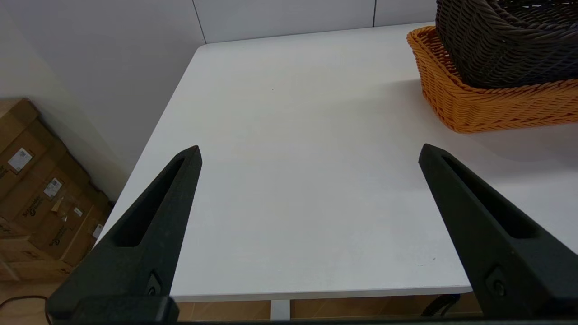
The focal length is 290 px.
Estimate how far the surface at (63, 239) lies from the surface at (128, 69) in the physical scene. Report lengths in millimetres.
646 mm
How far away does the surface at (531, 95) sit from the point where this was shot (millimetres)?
326 mm
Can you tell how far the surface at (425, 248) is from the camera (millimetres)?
298 mm
